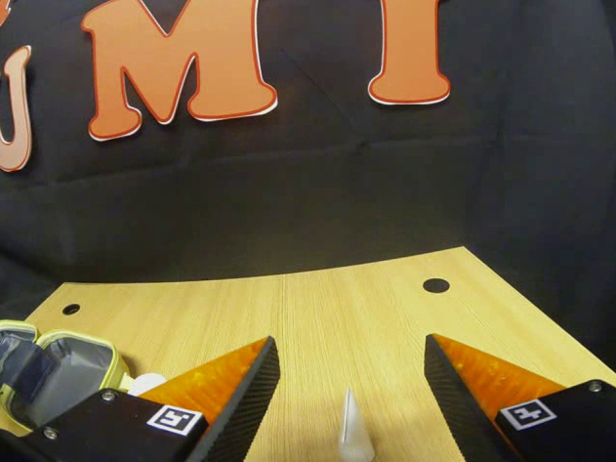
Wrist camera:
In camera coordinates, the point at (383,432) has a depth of 0.29 metres.
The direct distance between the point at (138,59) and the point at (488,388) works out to 0.60 metres.
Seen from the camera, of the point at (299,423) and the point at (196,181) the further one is the point at (196,181).
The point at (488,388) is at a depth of 0.09 metres.
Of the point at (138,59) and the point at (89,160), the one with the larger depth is the point at (89,160).
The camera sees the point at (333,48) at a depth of 0.42 metres.
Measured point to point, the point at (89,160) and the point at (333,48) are 0.50 metres apart.
